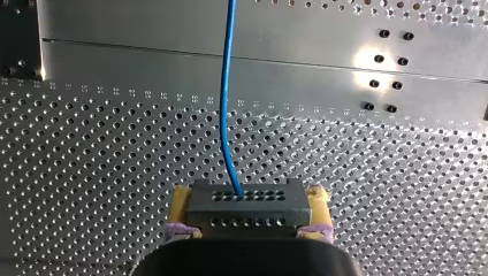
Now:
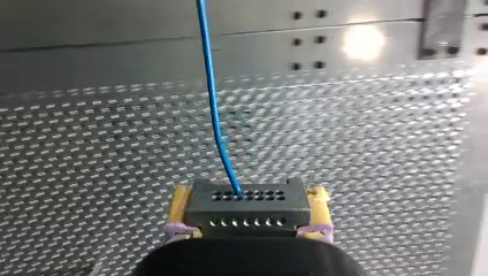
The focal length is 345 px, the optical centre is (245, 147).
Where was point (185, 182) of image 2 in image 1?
hidden
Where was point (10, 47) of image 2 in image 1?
[103, 40]
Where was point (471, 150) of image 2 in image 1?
out of view
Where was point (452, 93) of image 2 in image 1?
out of view
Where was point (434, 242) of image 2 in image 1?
out of view
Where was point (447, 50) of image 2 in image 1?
out of view
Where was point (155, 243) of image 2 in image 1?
hidden
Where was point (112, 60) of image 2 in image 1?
[198, 70]
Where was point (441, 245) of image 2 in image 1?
out of view
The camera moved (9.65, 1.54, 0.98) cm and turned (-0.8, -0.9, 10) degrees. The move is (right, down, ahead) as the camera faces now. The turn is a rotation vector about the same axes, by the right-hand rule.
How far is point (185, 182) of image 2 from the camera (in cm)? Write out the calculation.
Same point in image 1: hidden, so can't triangulate
Depth by eye ≈ 48.6 cm
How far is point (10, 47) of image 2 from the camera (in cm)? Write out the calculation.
Same point in image 1: (103, 40)
Lens distortion: small
With the camera's turn undone = (103, 40) rotated by (0.8, 0.9, -10) degrees = (92, 61)
Shift in x = 92 - 10 = 82 px
Pixels from centre = 92 - 245 = -153 px
Depth = (focal length × move right - pixels from centre × move ahead) / shift = (345 × 9.65 - (-153) × 0.98) / 82 = (3329.25 - (-149.94)) / 82 = 3479.19 / 82 = 42.4 cm
